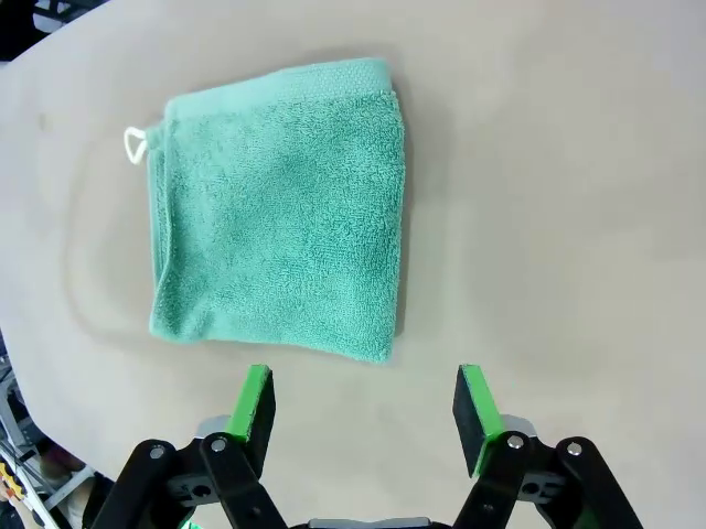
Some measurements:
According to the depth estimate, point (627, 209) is 8 inches from the camera.
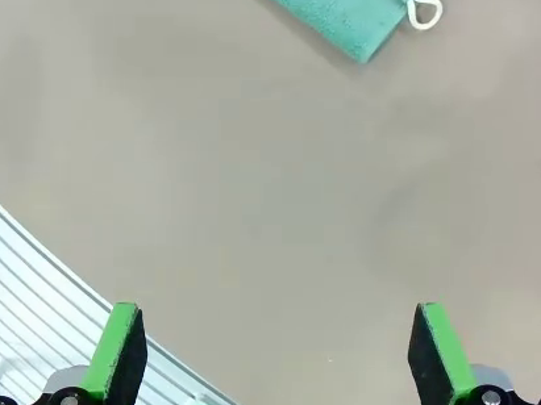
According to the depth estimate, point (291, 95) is 15 inches from the camera.
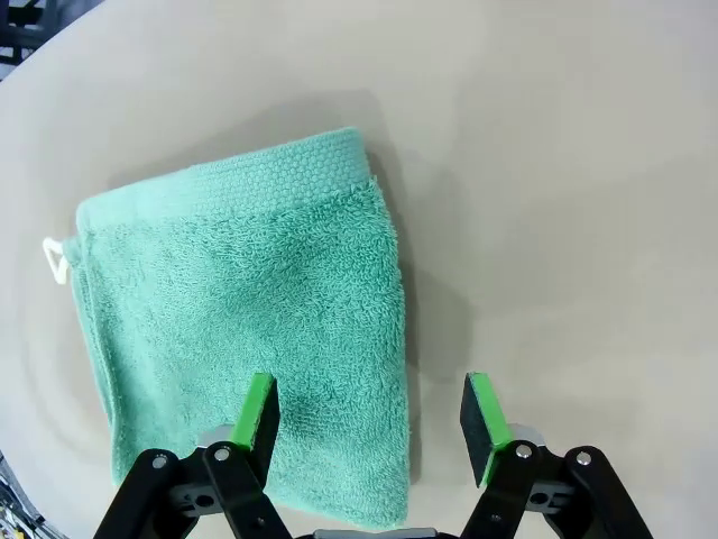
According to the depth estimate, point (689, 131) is 4 inches from the camera.
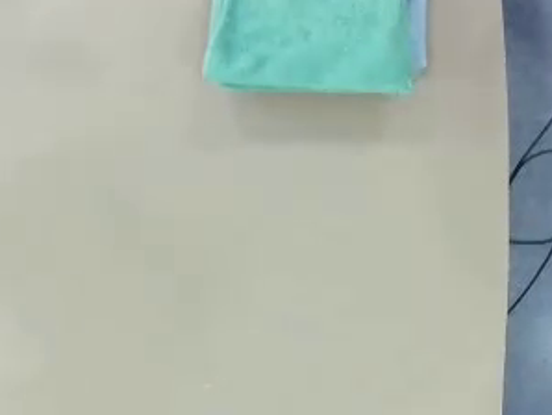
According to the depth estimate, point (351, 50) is 22 inches from the camera.
